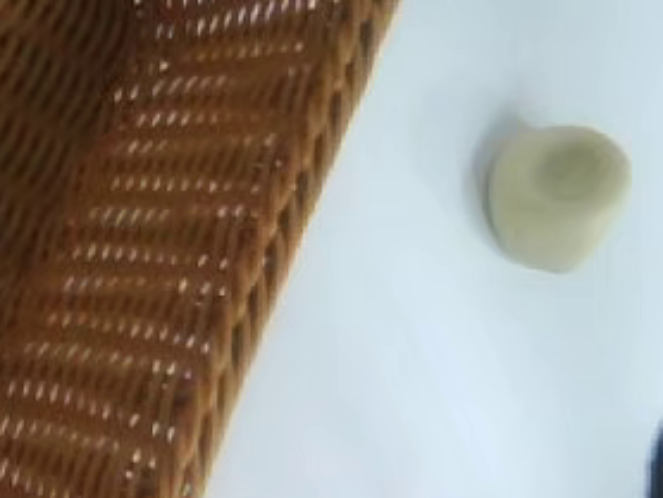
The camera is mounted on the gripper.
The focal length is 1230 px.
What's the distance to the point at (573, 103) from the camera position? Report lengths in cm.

Roughly 54.2 cm from the viewpoint.

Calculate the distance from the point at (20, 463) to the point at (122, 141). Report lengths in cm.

My estimate is 10.0 cm.

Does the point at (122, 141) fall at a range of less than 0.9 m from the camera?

yes

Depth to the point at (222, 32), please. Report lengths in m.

Depth: 0.362 m.

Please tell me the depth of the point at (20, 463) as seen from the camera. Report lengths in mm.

I'd estimate 317 mm.

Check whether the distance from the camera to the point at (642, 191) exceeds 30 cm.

yes

